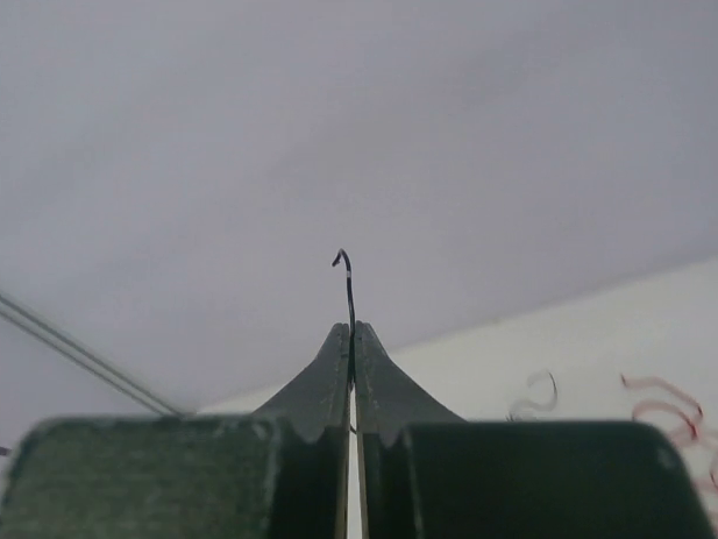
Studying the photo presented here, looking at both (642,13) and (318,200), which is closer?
(642,13)

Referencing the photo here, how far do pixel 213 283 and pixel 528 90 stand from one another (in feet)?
1.75

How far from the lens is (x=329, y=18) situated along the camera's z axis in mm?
460

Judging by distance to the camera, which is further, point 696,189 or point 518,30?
point 696,189

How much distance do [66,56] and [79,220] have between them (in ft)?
0.81

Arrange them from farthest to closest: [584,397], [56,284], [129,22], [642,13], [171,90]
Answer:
[56,284] → [584,397] → [171,90] → [129,22] → [642,13]

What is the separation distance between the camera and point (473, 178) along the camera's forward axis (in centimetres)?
57.0

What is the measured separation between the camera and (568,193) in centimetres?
57.3

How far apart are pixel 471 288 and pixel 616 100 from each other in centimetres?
31.2

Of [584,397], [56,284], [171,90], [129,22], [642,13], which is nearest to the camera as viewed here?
[642,13]

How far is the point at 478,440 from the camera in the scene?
0.03m

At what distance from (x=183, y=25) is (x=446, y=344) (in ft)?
1.89

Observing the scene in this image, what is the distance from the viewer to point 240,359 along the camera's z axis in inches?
34.43

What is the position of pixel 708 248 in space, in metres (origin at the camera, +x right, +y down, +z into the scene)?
(0.472, -0.028, 0.612)

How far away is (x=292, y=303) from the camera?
2.475 ft

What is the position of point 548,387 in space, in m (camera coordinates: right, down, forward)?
(0.256, 0.159, 0.609)

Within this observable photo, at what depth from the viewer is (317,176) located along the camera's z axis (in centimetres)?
58.6

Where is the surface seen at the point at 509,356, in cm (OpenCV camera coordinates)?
(22.4, 13.0, 67.4)

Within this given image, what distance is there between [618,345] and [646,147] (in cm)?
25.3

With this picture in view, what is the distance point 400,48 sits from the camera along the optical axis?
474 millimetres

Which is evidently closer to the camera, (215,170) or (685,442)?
(685,442)

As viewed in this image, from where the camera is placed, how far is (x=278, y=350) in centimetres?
84.6

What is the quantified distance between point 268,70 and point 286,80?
2.2 cm
